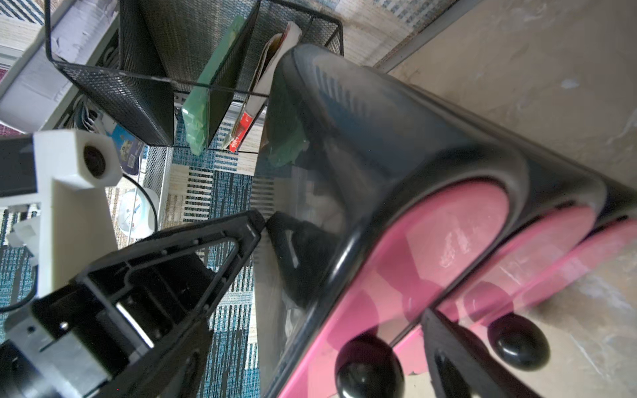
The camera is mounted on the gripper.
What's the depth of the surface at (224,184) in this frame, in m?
I'd estimate 0.653 meters.
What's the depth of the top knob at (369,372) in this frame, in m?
I'd estimate 0.095 meters.
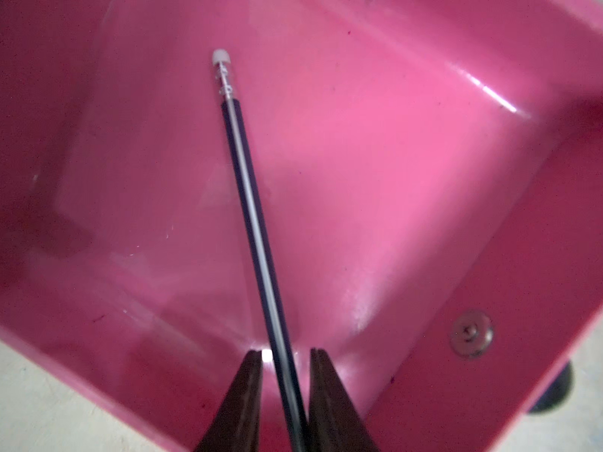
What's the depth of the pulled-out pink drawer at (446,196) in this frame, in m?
I'd estimate 0.106 meters.
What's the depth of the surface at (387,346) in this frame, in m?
I'd estimate 0.113 meters.
